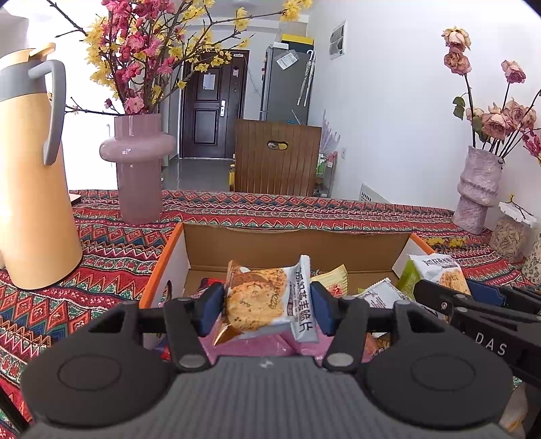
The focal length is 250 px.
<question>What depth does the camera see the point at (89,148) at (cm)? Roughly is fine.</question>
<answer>roughly 207 centimeters</answer>
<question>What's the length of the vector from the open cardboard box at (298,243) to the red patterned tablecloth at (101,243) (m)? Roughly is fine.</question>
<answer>roughly 0.31 meters</answer>
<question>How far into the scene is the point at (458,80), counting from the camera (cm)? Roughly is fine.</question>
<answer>roughly 66 centimeters</answer>
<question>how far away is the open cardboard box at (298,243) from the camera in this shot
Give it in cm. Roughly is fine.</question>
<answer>roughly 32 centimeters</answer>
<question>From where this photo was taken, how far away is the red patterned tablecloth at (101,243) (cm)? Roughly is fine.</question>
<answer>roughly 35 centimeters</answer>
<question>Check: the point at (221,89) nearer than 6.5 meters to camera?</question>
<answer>yes</answer>
